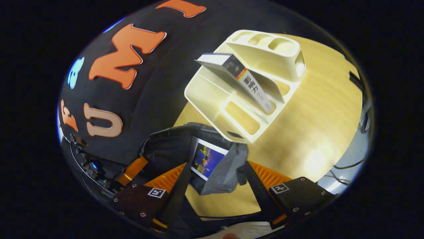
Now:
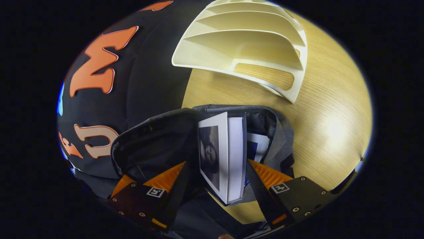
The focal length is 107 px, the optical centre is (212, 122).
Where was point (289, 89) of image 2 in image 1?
[253, 134]
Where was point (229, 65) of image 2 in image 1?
[223, 102]
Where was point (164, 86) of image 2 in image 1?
[172, 95]
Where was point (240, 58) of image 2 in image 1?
[233, 98]
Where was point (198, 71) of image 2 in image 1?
hidden
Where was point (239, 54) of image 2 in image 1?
[234, 94]
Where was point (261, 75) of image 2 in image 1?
[240, 117]
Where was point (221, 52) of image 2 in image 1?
[221, 90]
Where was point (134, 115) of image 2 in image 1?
[141, 111]
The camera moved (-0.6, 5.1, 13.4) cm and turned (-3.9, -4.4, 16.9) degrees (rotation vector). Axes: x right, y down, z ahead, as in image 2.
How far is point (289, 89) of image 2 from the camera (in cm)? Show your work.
Same point in image 1: (253, 134)
Lens distortion: too large to triangulate
Estimated depth ≈ 16.3 cm
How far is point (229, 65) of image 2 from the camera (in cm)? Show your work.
Same point in image 1: (223, 102)
Lens distortion: too large to triangulate
Estimated depth ≈ 26.8 cm
